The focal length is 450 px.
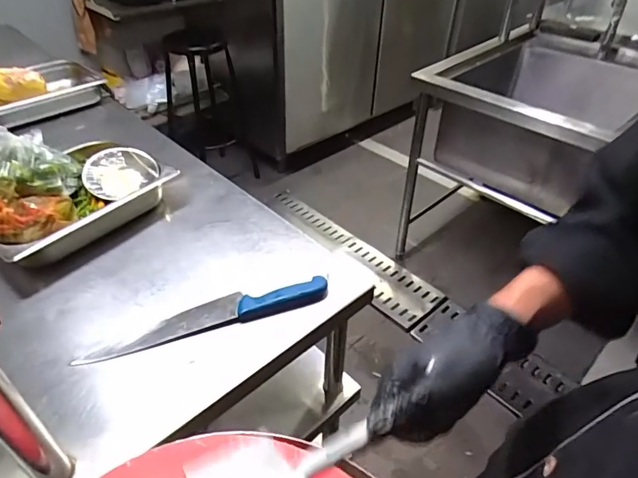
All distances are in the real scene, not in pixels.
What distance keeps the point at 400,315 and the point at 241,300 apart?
1.171 meters

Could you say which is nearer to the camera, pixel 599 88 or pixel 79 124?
pixel 79 124

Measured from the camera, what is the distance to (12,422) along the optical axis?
0.395m

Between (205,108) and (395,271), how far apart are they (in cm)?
137.5

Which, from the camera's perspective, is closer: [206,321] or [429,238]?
[206,321]

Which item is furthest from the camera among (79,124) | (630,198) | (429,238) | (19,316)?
(429,238)

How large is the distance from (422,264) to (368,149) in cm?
114.5

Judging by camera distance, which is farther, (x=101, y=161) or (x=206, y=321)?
(x=101, y=161)

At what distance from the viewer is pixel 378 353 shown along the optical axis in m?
1.622

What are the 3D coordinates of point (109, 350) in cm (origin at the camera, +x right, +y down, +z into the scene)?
(-28.7, 15.3, 60.4)

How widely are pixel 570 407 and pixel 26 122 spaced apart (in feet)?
4.297

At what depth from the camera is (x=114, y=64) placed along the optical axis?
7.593ft

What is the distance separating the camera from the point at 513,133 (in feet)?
5.078

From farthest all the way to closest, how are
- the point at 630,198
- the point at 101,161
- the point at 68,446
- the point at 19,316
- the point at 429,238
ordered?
1. the point at 429,238
2. the point at 101,161
3. the point at 19,316
4. the point at 68,446
5. the point at 630,198

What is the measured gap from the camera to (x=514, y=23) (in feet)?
5.821

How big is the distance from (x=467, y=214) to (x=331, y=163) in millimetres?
860

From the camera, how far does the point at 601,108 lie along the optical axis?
1.601 metres

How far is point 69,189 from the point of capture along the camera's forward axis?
78.4 cm

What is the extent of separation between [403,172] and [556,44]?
97.2cm

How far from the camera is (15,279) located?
72.3cm

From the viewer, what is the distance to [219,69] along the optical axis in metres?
2.305

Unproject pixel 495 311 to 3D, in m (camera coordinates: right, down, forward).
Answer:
(0.141, 0.058, 0.365)

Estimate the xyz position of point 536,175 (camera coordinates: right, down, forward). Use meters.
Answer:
(0.615, -0.180, 1.299)
